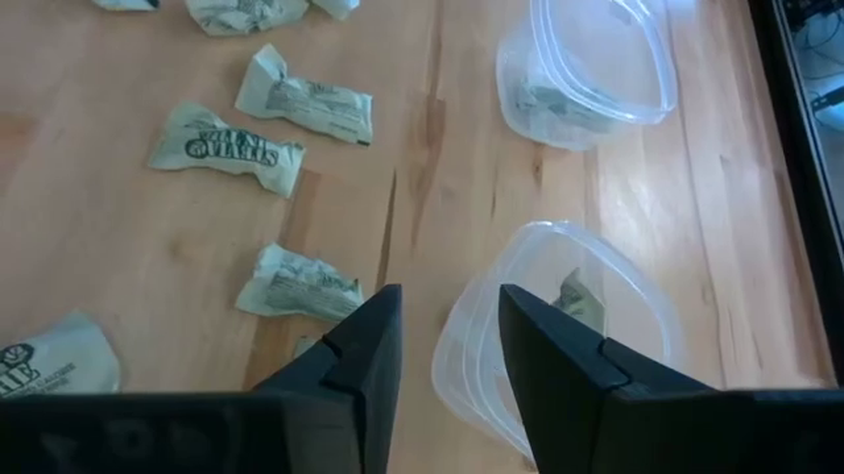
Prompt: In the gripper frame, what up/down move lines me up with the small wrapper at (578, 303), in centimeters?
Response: 3.4 cm down

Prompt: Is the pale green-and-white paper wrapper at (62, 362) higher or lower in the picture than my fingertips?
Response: lower

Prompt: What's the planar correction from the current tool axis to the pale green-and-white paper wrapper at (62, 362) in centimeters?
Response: 11.6 cm to the left, 2.4 cm down

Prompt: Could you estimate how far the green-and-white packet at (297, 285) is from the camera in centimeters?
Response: 16.0 cm

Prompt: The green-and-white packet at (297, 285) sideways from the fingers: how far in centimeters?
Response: 5.6 cm to the left

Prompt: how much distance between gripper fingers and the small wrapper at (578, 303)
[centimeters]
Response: 9.0 cm

